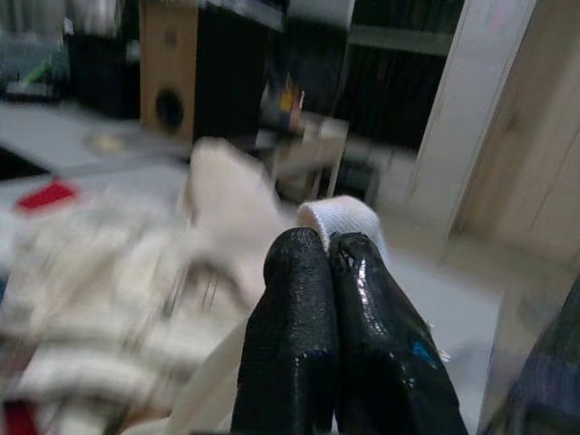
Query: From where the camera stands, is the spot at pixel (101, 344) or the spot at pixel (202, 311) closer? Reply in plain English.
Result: The spot at pixel (101, 344), it seems.
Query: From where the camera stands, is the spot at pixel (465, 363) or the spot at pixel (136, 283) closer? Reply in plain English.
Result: The spot at pixel (136, 283), it seems.
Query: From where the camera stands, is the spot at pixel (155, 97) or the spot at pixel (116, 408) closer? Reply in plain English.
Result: The spot at pixel (116, 408), it seems.
